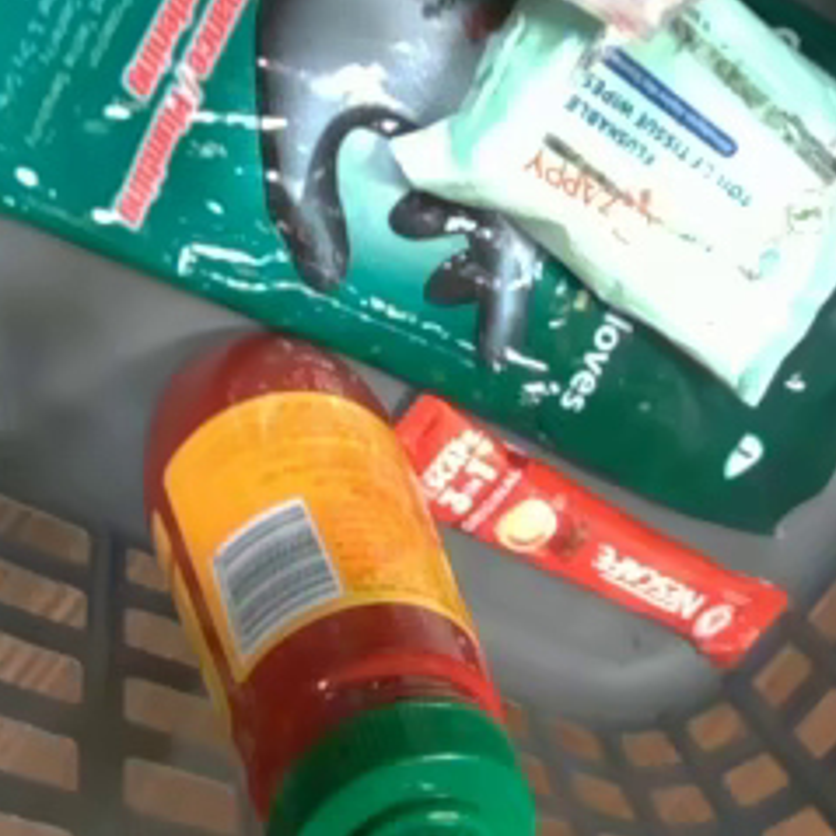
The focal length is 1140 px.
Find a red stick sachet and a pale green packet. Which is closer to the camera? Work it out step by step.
Red stick sachet: pixel (501, 494), depth ≈ 32.0 cm
Pale green packet: pixel (680, 159), depth ≈ 27.0 cm
Comparison: 27.0 < 32.0
Closer: pale green packet
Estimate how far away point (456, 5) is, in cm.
25.7
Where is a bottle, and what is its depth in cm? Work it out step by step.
Pixel: (316, 592)
Edge pixels: (231, 731), (473, 640)
Span in the image = √((473 - 231)² + (731 - 640)²) = 259 px
Real span ≈ 4.3 cm
Distance = focal length · real span / span in the image = 1140 · 4.3 / 259 = 18.9 cm
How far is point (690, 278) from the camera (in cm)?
28.6
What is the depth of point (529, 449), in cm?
32.5
